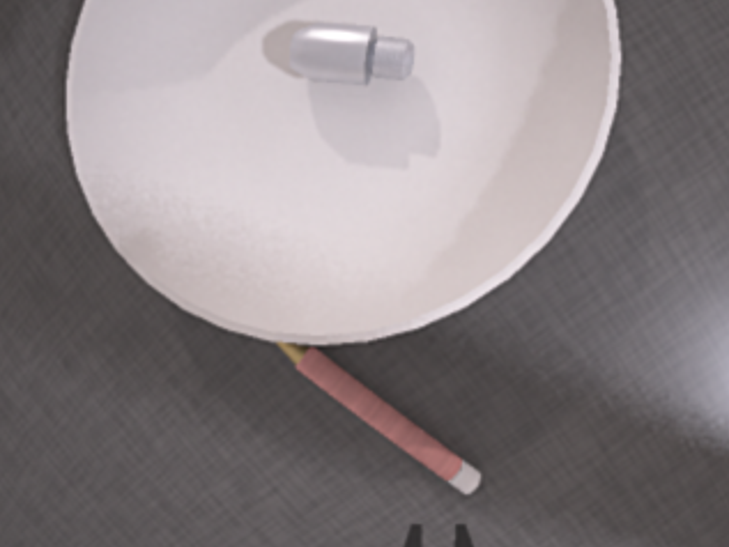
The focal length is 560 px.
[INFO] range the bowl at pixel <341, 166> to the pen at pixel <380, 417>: 9 centimeters
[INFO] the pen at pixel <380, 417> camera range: 20 centimeters
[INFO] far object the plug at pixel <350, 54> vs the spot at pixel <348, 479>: the spot at pixel <348, 479>
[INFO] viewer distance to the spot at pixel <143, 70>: 19 centimeters
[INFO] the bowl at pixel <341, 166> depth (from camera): 20 centimeters
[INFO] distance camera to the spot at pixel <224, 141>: 20 centimeters
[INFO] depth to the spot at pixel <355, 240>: 20 centimeters
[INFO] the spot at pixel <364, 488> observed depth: 22 centimeters
